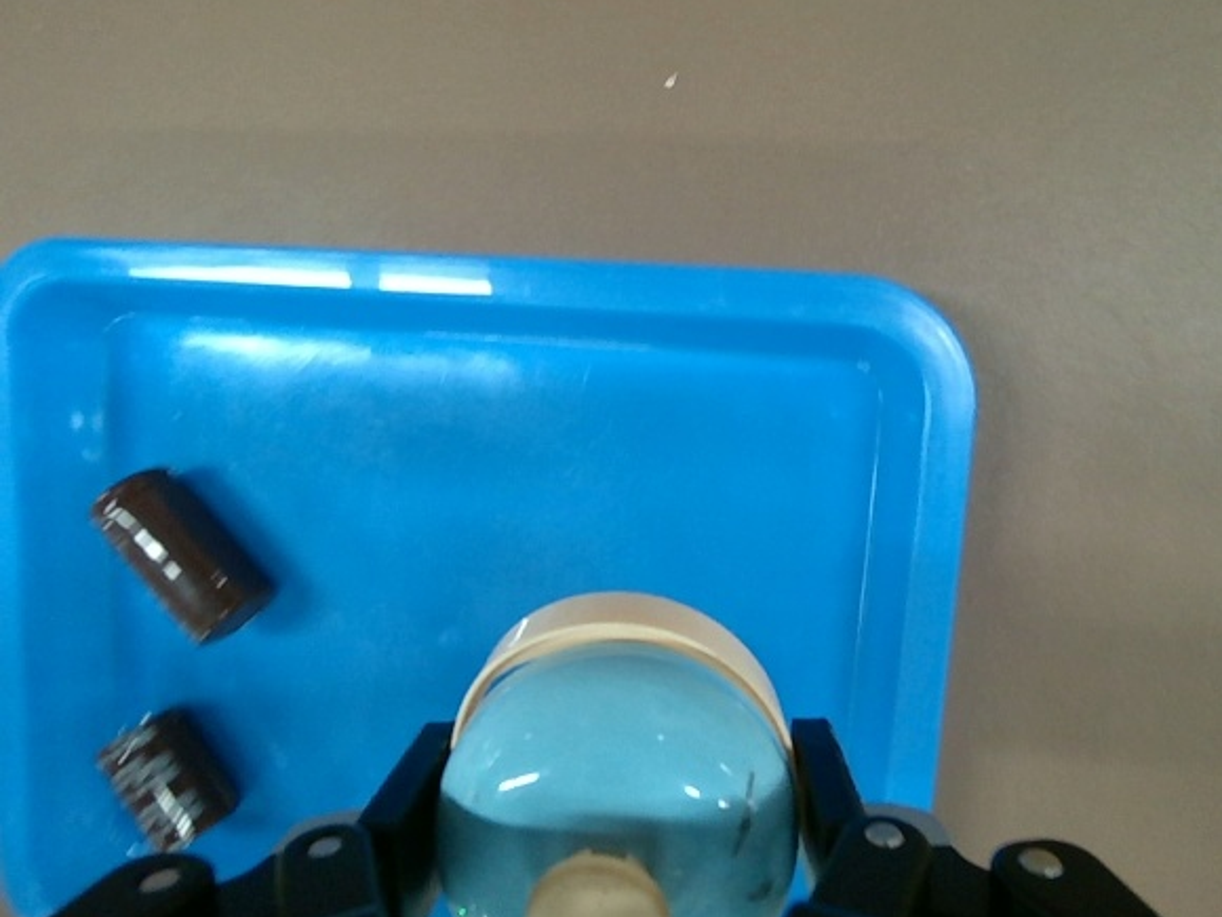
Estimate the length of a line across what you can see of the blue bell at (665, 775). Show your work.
Actual size: about 5.5 cm
Endpoints: (443, 775), (795, 775)
Size in the image = 795 - 443 = 352 px
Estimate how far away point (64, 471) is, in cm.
30.1
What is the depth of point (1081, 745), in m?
0.264
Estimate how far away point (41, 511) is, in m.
0.296
